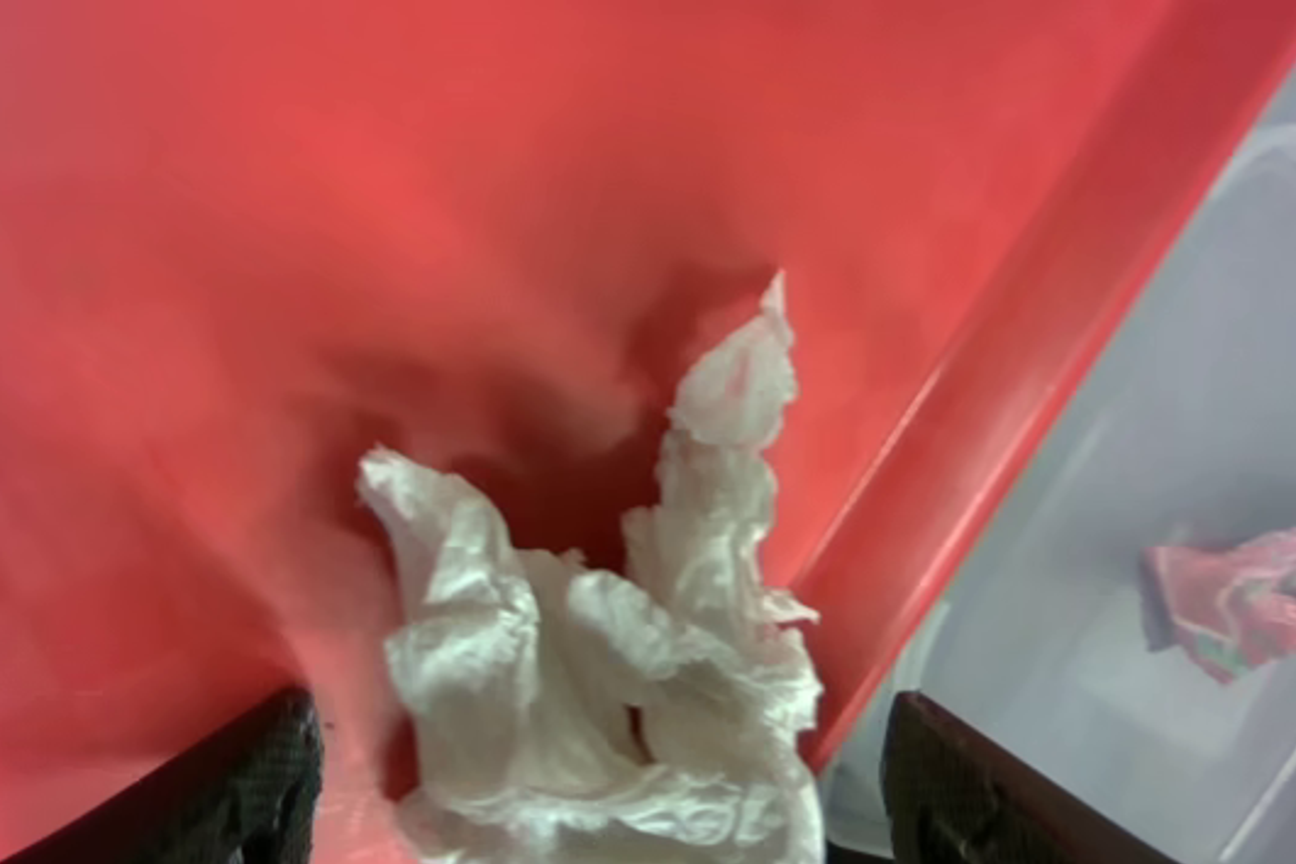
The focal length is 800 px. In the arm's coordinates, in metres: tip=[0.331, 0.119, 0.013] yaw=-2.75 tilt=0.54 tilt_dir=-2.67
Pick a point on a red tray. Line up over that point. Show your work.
Red tray: pixel (247, 240)
Spot straight below the gripper: (598, 727)
Gap right in the picture ≈ -0.028 m
Gap up in the picture ≈ 0.057 m
Picture right, in the arm's axes = (cos(yaw), sin(yaw)) = (cos(-2.75), sin(-2.75)) = (-0.924, -0.382)
Picture up, in the arm's axes = (-sin(yaw), cos(yaw)) = (0.382, -0.924)
Move = gap right × picture right + gap up × picture up = -0.028 × (-0.924, -0.382) + 0.057 × (0.382, -0.924) = (0.048, -0.042) m
New position = tip + move = (0.331, 0.119) + (0.048, -0.042) = (0.379, 0.077) m
Distance to move = √(0.048² + (-0.042)²) = 0.064 m
Lined up before moving (within 0.02 m)? 0.064 ≥ 0.02, so no
